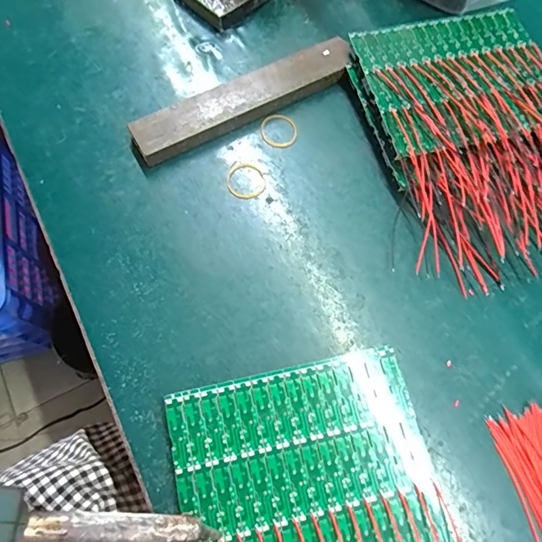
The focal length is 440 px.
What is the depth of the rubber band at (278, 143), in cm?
35.8
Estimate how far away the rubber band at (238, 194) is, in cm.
34.2
